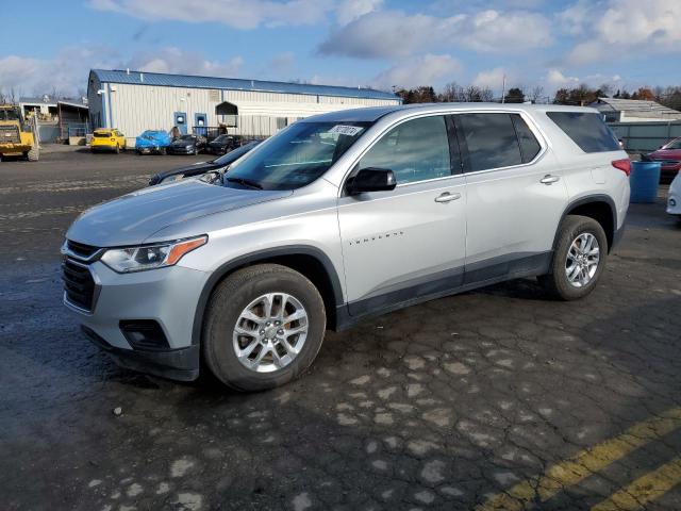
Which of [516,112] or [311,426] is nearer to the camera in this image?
[311,426]

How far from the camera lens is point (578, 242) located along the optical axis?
5352 mm

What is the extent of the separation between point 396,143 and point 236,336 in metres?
1.84

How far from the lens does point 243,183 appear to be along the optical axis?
14.0 feet

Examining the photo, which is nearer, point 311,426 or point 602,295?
point 311,426

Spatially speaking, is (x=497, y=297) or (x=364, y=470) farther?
(x=497, y=297)

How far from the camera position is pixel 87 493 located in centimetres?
273

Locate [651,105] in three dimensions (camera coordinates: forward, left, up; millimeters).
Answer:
(57875, -31260, 15015)

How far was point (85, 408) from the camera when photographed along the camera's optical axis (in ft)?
11.8

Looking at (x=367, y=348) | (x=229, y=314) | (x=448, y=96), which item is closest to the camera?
(x=229, y=314)

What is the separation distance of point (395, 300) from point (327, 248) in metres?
0.76

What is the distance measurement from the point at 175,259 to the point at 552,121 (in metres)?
3.68

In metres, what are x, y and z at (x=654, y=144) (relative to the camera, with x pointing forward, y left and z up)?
(27.83, -15.18, 5.37)

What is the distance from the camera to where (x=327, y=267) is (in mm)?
3773

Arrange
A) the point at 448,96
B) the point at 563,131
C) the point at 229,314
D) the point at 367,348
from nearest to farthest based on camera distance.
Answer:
the point at 229,314
the point at 367,348
the point at 563,131
the point at 448,96

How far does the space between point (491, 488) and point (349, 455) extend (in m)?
0.72

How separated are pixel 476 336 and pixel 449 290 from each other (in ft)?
1.51

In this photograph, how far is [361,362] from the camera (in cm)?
417

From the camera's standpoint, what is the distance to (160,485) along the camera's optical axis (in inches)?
110

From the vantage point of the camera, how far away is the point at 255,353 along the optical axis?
144 inches

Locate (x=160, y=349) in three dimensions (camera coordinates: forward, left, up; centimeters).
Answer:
(337, 105, -55)

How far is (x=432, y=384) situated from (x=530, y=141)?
8.02 ft

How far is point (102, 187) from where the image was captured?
703 inches
